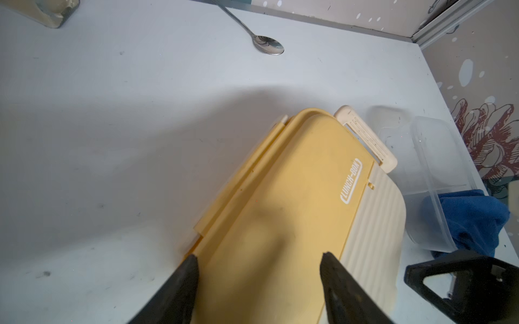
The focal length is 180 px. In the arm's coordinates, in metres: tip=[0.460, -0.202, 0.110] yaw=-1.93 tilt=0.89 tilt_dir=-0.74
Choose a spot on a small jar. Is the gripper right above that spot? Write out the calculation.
Small jar: at (53, 11)
Going straight down, the gripper lands at: (254, 259)
Gap right in the image ~ -0.162 m
Gap up in the image ~ 0.184 m
Image right, in the arm's axes = (cos(yaw), sin(yaw)) = (cos(-1.93), sin(-1.93)) = (-0.352, -0.936)
Image up, in the arm's axes = (-sin(yaw), cos(yaw)) = (0.936, -0.352)
Move = gap right * image right + gap up * image up = -0.162 * (-0.352, -0.936) + 0.184 * (0.936, -0.352) = (0.229, 0.087) m
Target = tip + move = (0.460, -0.202) + (0.229, 0.087) = (0.689, -0.115) m
Distance to move = sqrt(0.229**2 + 0.087**2) = 0.245 m
Lined up (within 0.02 m)? 0.245 >= 0.02, so no
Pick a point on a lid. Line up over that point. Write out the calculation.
Lid: at (295, 196)
Going straight down, the gripper lands at: (254, 259)
Gap right in the image ~ 0.030 m
Gap up in the image ~ 0.034 m
Image right, in the arm's axes = (cos(yaw), sin(yaw)) = (cos(-1.93), sin(-1.93)) = (-0.352, -0.936)
Image up, in the arm's axes = (-sin(yaw), cos(yaw)) = (0.936, -0.352)
Move = gap right * image right + gap up * image up = 0.030 * (-0.352, -0.936) + 0.034 * (0.936, -0.352) = (0.021, -0.040) m
Target = tip + move = (0.460, -0.202) + (0.021, -0.040) = (0.481, -0.242) m
Distance to move = sqrt(0.021**2 + (-0.040)**2) = 0.045 m
Lined up before moving (within 0.02 m)? 0.045 >= 0.02, so no
